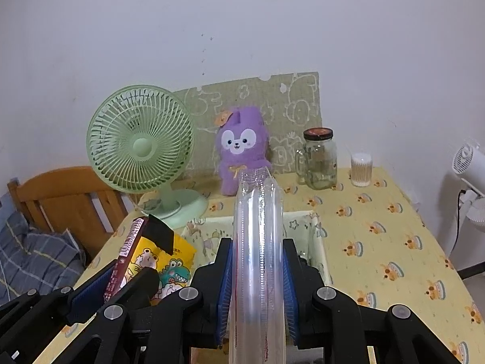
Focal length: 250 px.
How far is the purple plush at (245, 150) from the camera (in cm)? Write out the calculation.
Real span ≈ 12.1 cm
Edge pixels: (219, 153), (266, 148)
Span in pixels = sqrt((266 - 219)^2 + (153 - 148)^2) = 47 px
Distance = focal length * real span / span in pixels = 250 * 12.1 / 47 = 64.4 cm
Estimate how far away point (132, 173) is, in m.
0.425
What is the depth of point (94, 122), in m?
0.365
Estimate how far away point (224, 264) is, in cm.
9.7
